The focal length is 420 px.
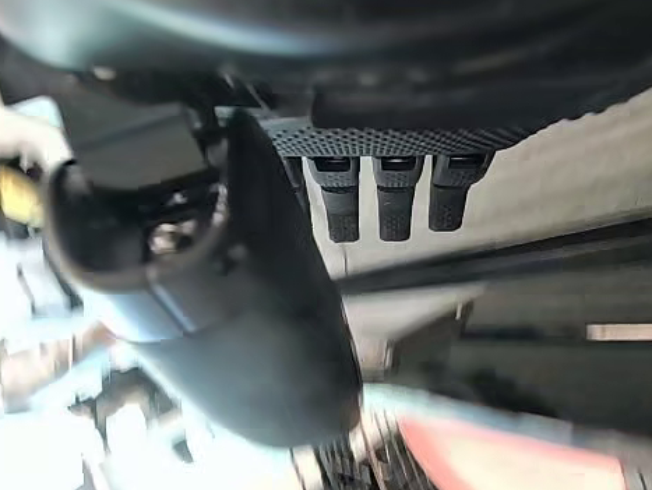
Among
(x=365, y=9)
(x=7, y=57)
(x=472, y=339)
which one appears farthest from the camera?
(x=472, y=339)

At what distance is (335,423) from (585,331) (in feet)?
0.342

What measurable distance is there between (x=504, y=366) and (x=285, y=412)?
89 mm

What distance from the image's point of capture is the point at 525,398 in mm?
104

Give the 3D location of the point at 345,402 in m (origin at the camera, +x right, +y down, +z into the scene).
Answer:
(0.003, 0.028, 0.073)

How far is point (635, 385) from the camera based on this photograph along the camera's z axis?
96mm

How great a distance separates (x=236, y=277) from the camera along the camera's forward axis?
2.08 inches

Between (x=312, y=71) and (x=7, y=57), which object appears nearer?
(x=312, y=71)

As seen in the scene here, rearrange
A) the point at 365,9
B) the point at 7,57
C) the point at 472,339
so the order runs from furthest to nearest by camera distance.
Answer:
1. the point at 472,339
2. the point at 7,57
3. the point at 365,9

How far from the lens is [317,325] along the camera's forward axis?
0.210 ft

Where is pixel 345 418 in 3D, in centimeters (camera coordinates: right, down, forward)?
(0.3, 3.1, 7.4)

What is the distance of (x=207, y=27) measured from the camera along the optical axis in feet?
0.148

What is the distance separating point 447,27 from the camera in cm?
4.5

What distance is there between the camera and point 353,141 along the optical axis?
0.076 metres

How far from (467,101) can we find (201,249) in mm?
39

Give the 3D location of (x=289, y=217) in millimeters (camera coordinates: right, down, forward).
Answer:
(-5, -4, 60)

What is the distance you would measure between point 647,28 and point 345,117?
3.9 cm

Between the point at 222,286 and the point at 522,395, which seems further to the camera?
the point at 522,395

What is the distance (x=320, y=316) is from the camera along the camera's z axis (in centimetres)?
6.4

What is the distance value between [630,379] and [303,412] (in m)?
0.088

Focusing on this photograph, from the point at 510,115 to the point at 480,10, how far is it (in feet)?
0.068

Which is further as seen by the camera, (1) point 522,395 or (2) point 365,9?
(1) point 522,395

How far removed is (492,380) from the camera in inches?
4.78
